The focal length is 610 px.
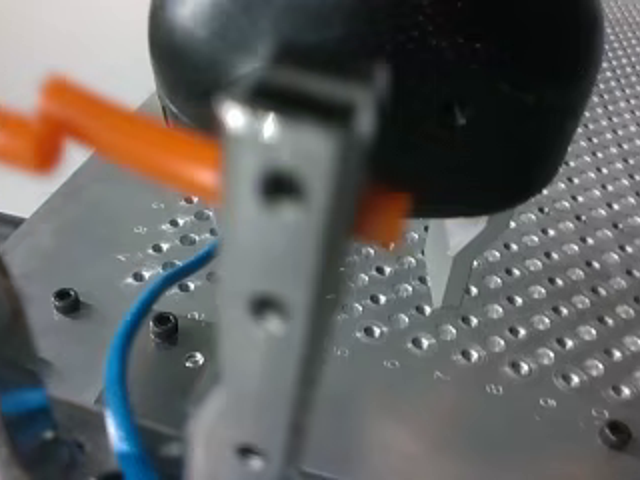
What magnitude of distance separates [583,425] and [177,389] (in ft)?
0.490

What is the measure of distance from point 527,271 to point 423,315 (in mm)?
66

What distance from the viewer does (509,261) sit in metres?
0.298

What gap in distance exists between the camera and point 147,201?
0.976ft

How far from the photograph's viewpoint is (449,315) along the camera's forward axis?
0.863 feet

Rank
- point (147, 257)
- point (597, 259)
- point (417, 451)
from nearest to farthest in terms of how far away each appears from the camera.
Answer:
1. point (417, 451)
2. point (147, 257)
3. point (597, 259)

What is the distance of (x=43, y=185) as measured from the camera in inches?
55.66

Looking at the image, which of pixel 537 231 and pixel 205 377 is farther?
pixel 537 231

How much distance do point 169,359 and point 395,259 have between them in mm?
117

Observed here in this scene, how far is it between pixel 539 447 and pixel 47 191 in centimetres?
138.9

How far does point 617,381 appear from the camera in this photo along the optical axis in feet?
0.811

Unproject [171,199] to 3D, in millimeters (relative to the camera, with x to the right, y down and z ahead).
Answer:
(-74, -20, 301)

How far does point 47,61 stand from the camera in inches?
58.77

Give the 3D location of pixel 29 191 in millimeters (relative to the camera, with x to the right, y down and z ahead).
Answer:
(-670, -113, 1391)

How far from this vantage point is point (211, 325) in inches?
9.33

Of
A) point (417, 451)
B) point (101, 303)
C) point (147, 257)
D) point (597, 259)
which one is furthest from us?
point (597, 259)

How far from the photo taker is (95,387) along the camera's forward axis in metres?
0.211

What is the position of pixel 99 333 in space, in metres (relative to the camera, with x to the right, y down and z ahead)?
(-0.084, 0.036, 0.230)

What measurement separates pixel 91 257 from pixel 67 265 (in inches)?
0.41

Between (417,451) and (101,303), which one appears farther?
(101,303)

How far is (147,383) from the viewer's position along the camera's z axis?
21.2 centimetres

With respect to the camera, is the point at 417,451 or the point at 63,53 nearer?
the point at 417,451

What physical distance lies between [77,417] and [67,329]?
0.140 feet
